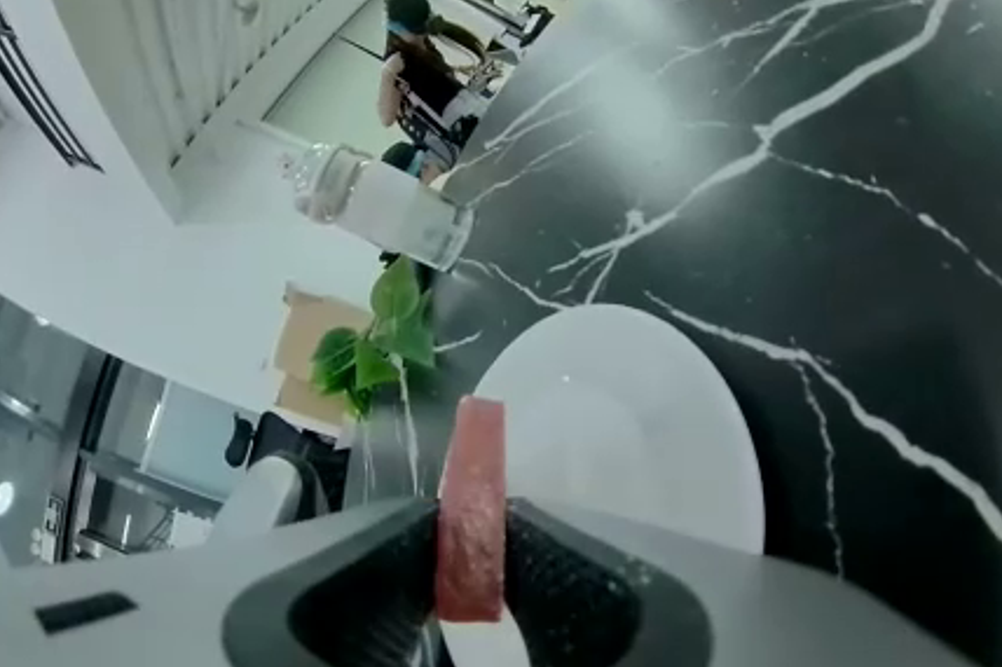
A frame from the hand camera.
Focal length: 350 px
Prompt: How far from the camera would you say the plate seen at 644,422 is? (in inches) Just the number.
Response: 3.9

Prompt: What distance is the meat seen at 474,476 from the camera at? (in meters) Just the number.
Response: 0.103

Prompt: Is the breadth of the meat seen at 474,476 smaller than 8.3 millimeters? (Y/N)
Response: N

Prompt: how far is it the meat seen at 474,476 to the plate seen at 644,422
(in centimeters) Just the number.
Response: 5.4

